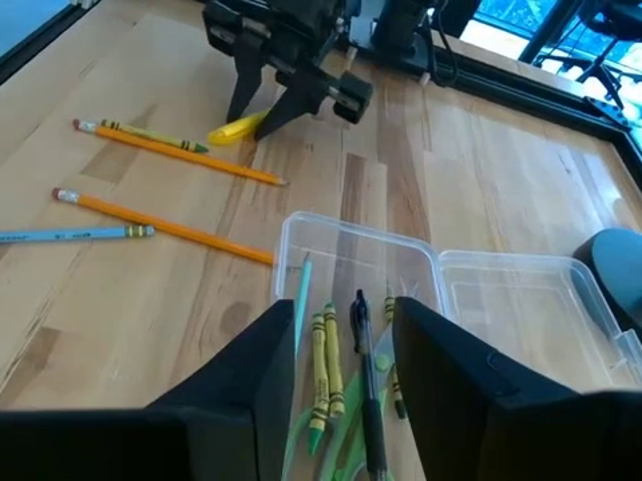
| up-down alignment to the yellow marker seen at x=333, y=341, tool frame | Down 10.5 cm. |
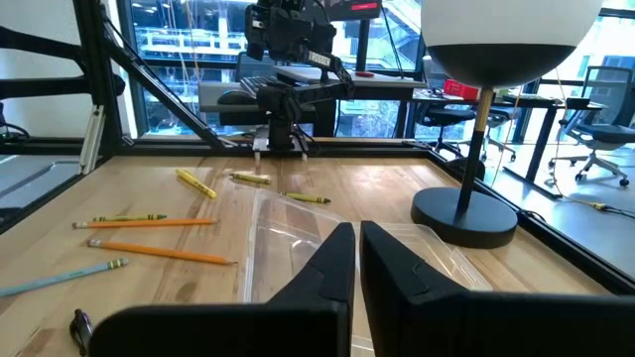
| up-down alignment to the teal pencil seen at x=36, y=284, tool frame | Down 15.6 cm. |
